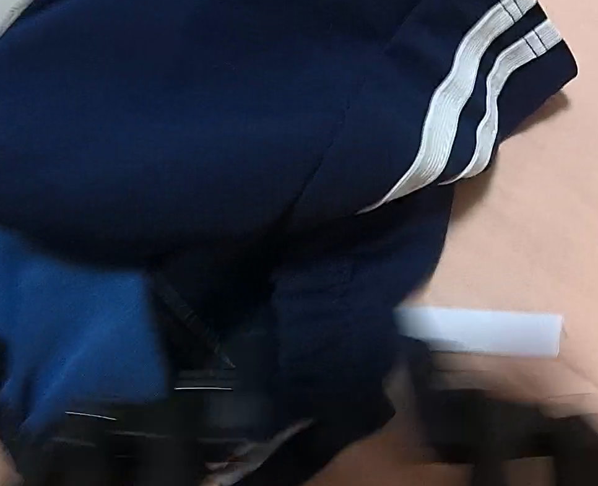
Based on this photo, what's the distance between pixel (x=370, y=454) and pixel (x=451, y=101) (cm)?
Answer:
11.8 centimetres
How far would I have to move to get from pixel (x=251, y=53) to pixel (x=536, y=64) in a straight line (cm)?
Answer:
9.7 centimetres
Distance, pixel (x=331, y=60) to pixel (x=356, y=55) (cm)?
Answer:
0.8 centimetres
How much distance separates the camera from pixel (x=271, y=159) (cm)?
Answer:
9.4 centimetres
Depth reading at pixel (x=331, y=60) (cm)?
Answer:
10.0 centimetres
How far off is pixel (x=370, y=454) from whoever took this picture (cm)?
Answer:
11.3 centimetres
